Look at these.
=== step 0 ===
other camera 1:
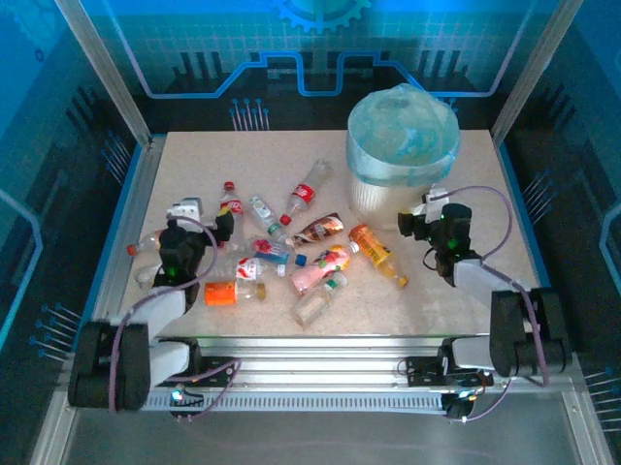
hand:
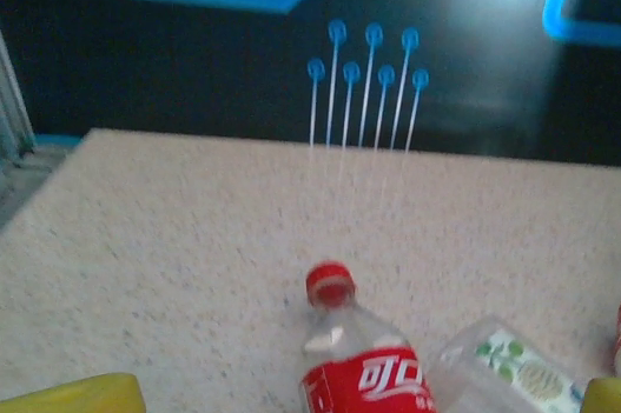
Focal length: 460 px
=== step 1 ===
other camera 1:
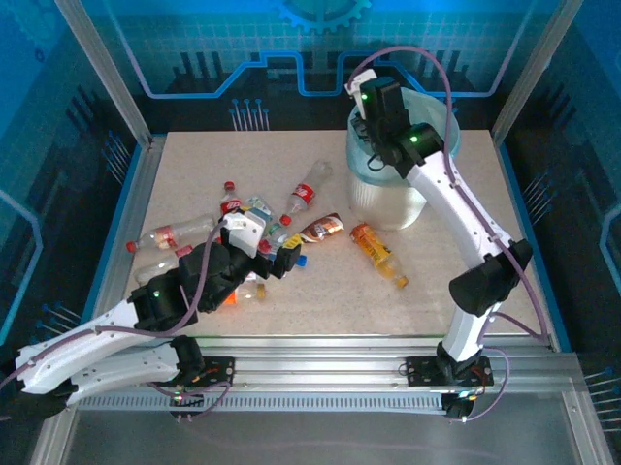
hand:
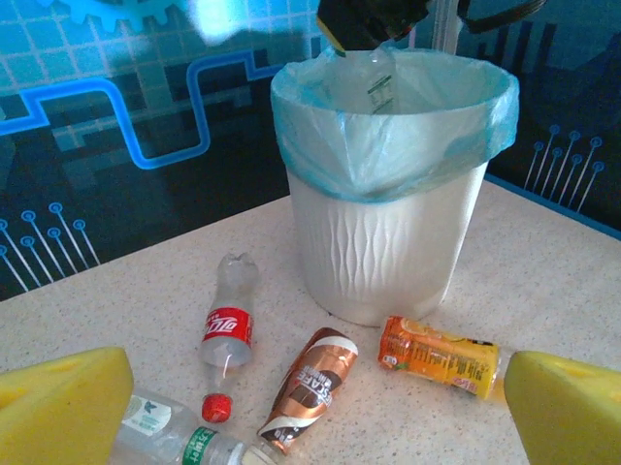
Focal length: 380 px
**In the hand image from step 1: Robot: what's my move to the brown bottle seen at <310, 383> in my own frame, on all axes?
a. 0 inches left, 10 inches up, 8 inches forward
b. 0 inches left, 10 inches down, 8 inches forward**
b. 0 inches left, 10 inches down, 8 inches forward

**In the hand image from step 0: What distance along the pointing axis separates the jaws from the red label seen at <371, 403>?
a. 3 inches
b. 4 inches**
a. 3 inches

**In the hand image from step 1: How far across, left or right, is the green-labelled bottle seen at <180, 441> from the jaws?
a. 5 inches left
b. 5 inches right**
a. 5 inches left

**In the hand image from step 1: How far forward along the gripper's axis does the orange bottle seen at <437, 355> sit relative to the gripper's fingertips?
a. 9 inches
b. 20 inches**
a. 9 inches

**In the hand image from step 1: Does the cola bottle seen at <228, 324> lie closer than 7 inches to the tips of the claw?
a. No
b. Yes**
a. No

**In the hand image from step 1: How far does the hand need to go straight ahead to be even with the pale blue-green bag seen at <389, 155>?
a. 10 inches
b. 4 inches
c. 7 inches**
a. 10 inches

